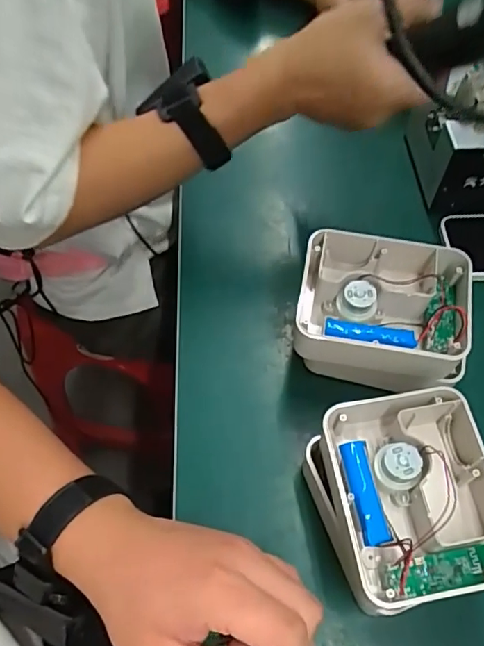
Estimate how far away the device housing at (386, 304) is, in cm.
42.9
